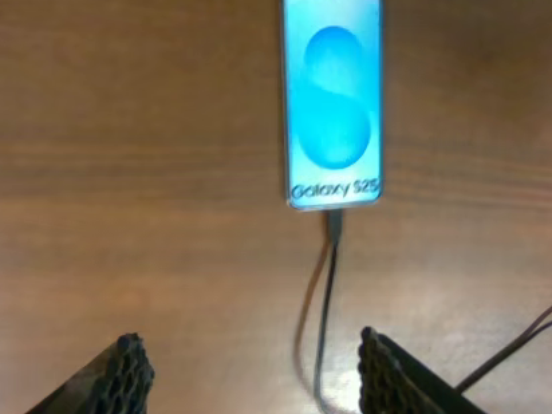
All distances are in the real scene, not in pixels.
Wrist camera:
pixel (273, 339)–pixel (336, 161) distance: 13.8 cm.
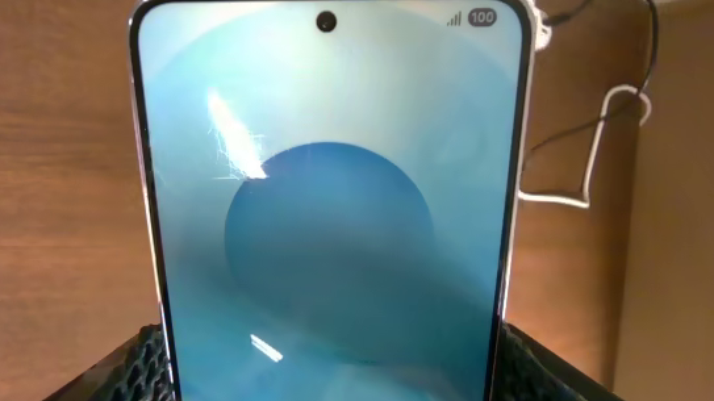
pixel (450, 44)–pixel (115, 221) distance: 33.7 cm.
